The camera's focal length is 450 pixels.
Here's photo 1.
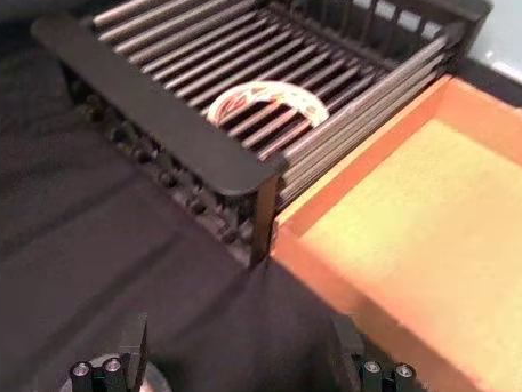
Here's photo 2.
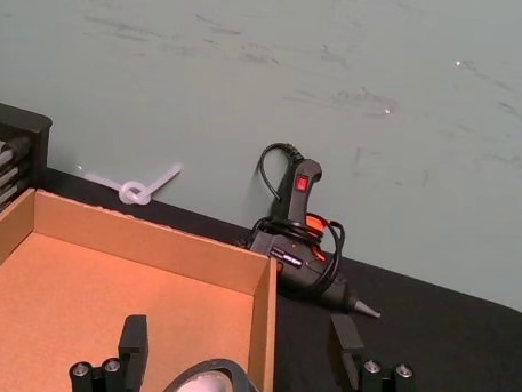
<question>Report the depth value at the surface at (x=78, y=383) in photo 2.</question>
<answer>143 mm</answer>
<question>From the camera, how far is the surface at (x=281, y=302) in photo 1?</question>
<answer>271 mm</answer>
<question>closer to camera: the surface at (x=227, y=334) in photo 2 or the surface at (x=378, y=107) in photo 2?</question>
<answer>The surface at (x=227, y=334) in photo 2</answer>
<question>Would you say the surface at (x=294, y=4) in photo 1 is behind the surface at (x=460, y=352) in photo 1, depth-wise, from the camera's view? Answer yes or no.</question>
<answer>Yes</answer>
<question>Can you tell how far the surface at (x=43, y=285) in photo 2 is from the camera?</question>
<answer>307 mm</answer>
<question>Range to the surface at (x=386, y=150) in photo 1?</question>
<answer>335 mm</answer>
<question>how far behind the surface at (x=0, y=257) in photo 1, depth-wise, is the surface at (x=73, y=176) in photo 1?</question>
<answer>46 mm</answer>
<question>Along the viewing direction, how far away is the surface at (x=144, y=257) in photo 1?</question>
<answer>286 mm</answer>
